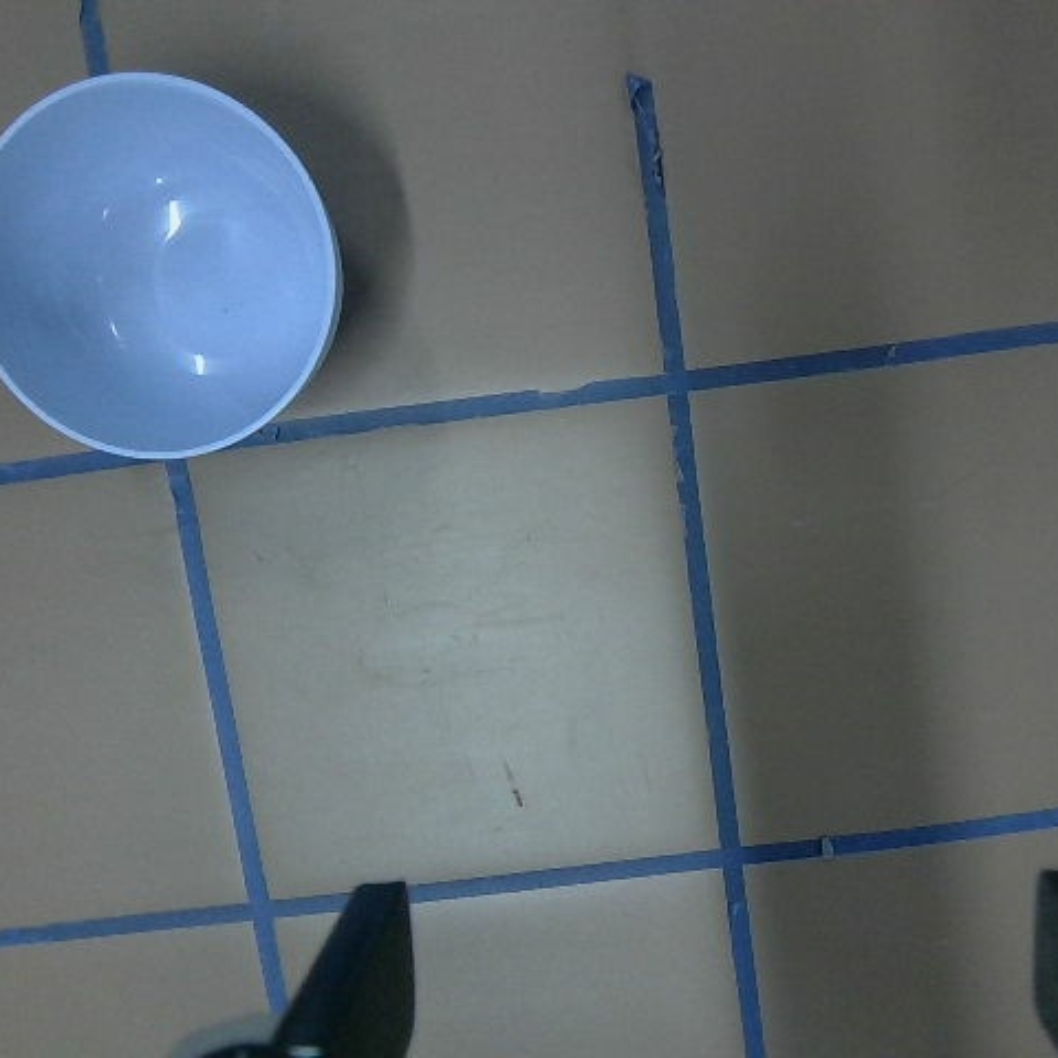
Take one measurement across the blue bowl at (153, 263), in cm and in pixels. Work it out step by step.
Real size ≈ 14.9 cm
Opposite edges: (18, 397), (278, 137)
Apparent size = √((278 − 18)² + (397 − 137)²) = 368 px
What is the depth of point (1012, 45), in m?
0.455
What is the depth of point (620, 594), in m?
0.494
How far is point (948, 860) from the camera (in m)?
0.514
